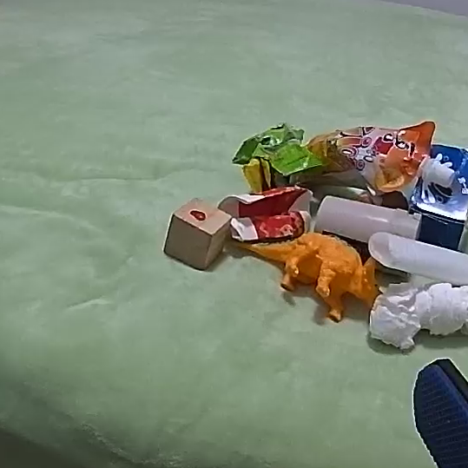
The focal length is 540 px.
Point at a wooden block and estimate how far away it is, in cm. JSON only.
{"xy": [197, 234], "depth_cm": 38.6}
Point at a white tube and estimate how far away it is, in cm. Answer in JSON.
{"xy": [439, 260], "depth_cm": 33.5}
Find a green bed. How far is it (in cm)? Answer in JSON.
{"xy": [44, 180], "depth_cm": 50.6}
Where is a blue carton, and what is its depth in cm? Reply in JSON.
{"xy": [446, 199], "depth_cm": 39.1}
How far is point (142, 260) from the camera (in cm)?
40.1
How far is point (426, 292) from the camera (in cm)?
32.8
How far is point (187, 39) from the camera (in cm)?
102.0
